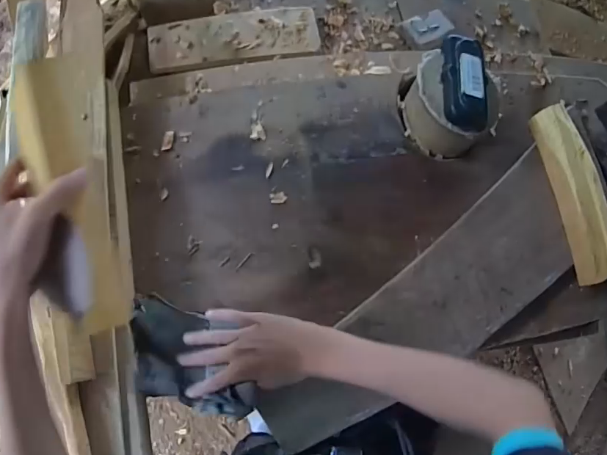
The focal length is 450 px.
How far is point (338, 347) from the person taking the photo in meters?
0.402

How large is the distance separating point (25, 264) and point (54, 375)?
0.595 ft

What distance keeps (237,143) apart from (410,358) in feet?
0.998

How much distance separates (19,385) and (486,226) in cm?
49.1

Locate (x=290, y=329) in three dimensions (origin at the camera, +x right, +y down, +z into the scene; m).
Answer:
(-0.011, 0.095, 0.421)

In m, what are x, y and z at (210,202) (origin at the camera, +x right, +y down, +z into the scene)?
(-0.105, -0.029, 0.506)

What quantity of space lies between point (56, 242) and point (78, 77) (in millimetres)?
280

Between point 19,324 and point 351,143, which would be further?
point 351,143

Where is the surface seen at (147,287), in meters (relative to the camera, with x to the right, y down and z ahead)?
(-0.174, 0.067, 0.485)

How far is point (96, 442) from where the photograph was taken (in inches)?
16.05

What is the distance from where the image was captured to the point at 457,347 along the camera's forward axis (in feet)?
1.534

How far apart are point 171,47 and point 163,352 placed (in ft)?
1.438

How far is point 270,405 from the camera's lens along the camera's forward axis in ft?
1.446

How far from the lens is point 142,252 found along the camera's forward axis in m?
0.489

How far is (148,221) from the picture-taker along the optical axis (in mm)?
498

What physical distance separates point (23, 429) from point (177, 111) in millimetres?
392

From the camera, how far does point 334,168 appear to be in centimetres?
52.2

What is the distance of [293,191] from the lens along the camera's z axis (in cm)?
51.4

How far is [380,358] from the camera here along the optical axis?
392mm
